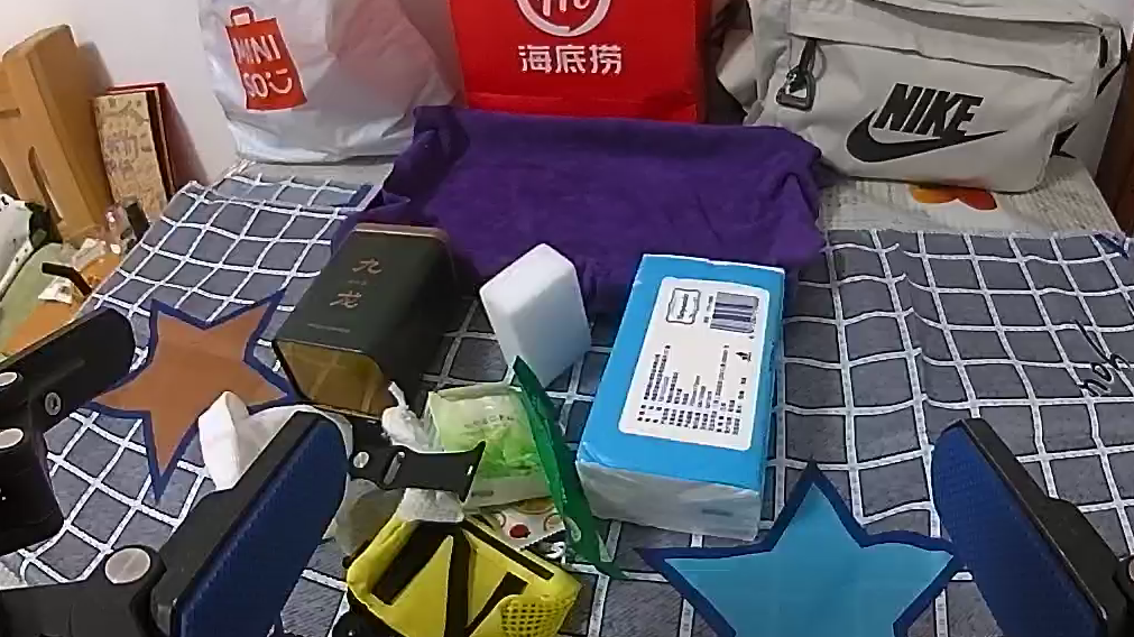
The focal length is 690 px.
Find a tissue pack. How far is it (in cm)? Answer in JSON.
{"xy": [672, 452], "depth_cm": 31.1}
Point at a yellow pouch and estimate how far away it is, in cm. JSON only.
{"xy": [486, 605], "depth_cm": 28.4}
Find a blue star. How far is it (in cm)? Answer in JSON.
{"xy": [809, 609], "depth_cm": 28.7}
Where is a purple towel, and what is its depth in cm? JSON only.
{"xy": [598, 190], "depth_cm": 58.6}
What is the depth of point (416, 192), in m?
0.573
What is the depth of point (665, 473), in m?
0.303
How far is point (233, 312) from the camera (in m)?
0.471
